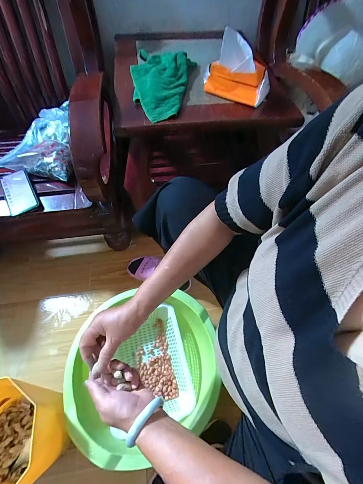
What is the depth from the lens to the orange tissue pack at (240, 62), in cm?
56.3
